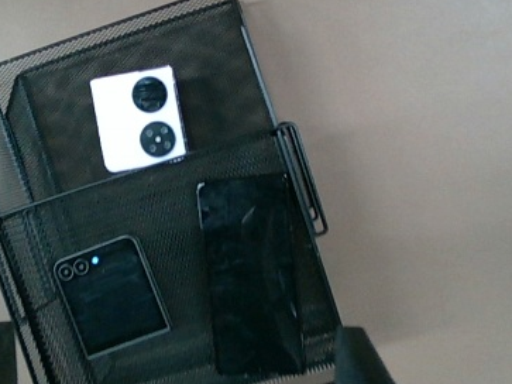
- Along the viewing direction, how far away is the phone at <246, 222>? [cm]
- 42.0 centimeters from the camera.
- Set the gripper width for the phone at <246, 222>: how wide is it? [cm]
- That'd be about 6.7 centimeters.
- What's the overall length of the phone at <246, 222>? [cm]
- close to 15.4 centimeters
